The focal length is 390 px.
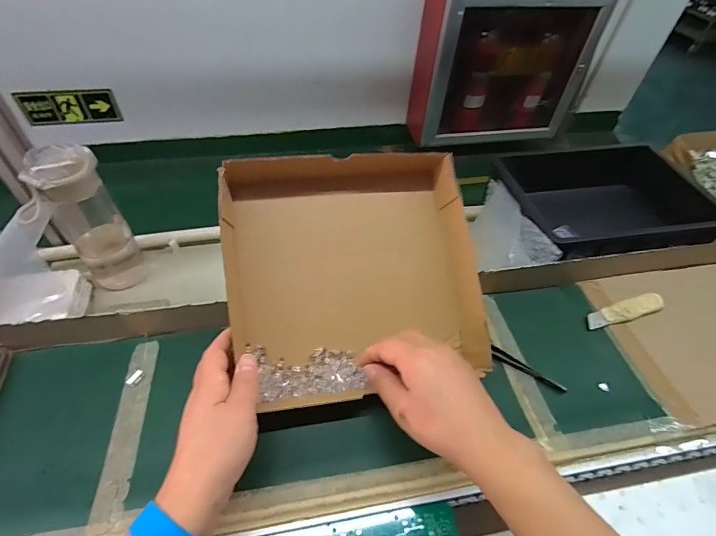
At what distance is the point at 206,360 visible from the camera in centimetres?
32.3

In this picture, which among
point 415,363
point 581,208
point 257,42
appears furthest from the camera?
point 257,42

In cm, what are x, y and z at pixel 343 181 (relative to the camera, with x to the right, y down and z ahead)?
(-1.7, -9.4, 43.4)

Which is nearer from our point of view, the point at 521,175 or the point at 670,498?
the point at 670,498

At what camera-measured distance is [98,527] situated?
0.955 ft

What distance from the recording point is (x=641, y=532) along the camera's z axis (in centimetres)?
37.2

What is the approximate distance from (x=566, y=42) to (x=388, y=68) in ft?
2.758

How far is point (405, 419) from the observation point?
11.58 inches

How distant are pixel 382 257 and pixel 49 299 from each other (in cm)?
42.5

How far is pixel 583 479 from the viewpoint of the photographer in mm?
353

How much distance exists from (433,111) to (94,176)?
1.622 metres

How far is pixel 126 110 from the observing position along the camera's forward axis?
7.396ft

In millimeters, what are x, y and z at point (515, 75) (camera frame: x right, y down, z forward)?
(756, -925, 1943)

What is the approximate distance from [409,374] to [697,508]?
352 millimetres

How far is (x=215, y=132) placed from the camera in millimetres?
2412

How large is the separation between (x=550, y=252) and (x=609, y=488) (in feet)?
0.882

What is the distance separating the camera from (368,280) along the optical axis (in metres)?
0.417

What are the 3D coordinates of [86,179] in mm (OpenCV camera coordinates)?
(-336, -108, 487)

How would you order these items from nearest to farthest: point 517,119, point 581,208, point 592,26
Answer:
point 581,208 → point 592,26 → point 517,119

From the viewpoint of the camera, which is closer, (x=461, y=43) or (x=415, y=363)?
(x=415, y=363)

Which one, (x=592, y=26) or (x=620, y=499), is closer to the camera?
(x=620, y=499)

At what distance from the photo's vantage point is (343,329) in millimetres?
410

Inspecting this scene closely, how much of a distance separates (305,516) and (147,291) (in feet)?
1.526
